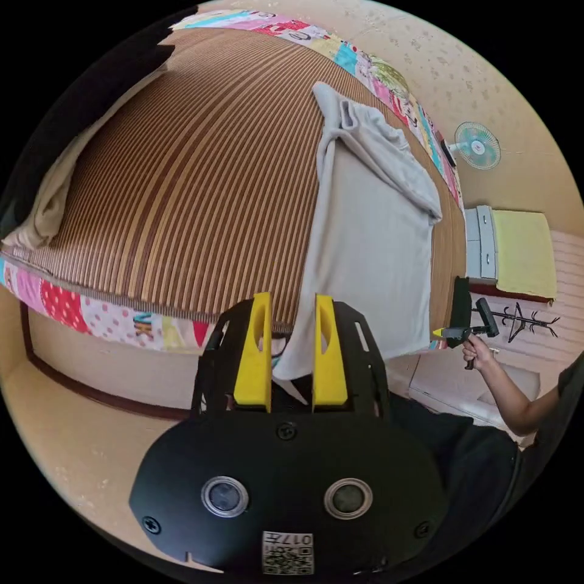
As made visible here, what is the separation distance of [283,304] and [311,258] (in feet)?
0.238

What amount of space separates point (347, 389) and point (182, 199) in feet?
0.771

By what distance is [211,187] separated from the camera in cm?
16.8

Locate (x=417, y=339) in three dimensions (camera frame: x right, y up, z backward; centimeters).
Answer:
(38.5, -13.0, -44.7)

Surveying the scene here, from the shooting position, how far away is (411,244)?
1.269 ft

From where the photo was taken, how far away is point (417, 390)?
76.93 inches

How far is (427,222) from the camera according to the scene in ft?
1.396

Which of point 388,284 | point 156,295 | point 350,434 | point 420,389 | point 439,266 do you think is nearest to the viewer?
point 350,434

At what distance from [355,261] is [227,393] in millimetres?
293

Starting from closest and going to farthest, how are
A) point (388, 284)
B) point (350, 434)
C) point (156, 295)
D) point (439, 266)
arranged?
point (350, 434) < point (156, 295) < point (388, 284) < point (439, 266)

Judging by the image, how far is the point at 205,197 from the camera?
0.167 metres

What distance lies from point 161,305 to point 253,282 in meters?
0.116

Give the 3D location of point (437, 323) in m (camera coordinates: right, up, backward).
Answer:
(0.588, -0.105, -0.551)

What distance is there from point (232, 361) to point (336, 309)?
0.068 meters

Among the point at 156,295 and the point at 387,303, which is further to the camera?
the point at 387,303

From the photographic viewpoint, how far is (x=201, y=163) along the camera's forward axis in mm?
155

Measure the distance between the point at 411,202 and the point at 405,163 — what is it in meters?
0.135

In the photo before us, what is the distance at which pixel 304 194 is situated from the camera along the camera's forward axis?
22.9cm

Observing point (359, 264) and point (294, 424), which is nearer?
point (294, 424)

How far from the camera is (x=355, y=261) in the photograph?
0.296 metres

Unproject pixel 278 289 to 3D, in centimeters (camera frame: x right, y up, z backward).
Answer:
(-2.1, 1.0, -22.7)

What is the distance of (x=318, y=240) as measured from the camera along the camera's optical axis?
0.728 ft

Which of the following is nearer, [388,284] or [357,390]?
[357,390]
